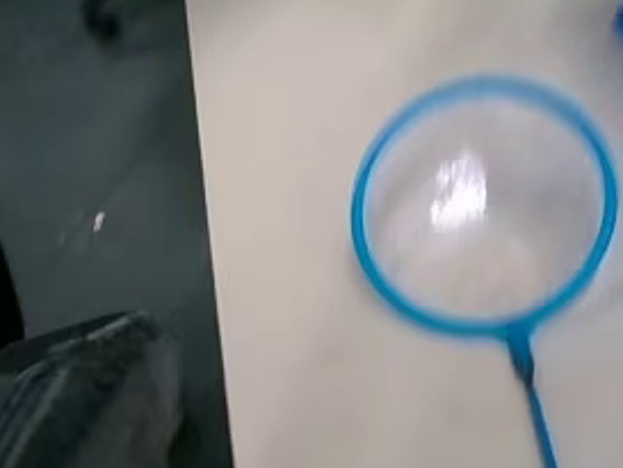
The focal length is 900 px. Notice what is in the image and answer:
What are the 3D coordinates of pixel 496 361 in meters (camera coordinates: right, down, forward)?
(0.049, 0.034, 0.233)

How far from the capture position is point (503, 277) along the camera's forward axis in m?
0.254

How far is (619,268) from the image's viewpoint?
0.243 meters

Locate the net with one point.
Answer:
(484, 202)

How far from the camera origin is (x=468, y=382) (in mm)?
231

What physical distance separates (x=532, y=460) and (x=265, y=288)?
9.9 centimetres

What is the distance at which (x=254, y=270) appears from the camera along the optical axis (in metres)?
0.279

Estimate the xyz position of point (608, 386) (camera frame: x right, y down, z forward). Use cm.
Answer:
(7.5, 3.9, 21.9)

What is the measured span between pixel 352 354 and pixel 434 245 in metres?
0.044

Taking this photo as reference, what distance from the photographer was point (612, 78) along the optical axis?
11.59 inches

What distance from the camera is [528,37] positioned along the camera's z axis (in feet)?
1.064

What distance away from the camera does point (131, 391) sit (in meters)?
0.085

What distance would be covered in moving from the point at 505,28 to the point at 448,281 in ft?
0.402

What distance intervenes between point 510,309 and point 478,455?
4.7 cm

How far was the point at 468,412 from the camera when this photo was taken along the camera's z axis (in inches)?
8.85
